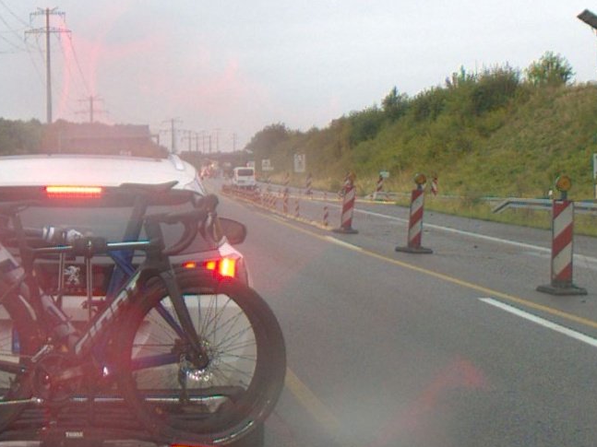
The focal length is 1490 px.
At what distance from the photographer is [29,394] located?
19.2ft

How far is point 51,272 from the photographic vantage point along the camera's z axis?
6.24 metres

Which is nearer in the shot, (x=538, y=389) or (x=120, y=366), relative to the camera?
(x=120, y=366)

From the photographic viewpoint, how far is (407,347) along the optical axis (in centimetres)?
1319

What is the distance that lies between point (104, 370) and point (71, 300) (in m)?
0.58

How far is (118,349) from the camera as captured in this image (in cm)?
609

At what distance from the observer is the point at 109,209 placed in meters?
5.96

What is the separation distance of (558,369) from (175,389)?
20.3ft

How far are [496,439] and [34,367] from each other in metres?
3.58

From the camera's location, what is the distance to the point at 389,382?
10.9 meters

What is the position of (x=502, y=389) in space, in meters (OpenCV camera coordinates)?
(1.42, 1.11, 10.77)

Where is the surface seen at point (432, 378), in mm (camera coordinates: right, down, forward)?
(992, 1104, 11451)

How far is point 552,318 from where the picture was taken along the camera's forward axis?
16164 mm

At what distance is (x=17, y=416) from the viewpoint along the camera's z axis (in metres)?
5.76

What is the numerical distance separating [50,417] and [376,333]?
885cm

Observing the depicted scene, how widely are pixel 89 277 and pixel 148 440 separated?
85 centimetres

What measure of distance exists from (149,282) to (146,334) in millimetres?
577

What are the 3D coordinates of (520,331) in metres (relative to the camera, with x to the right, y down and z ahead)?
(2.14, 1.00, 14.92)

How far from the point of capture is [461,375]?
11466 mm
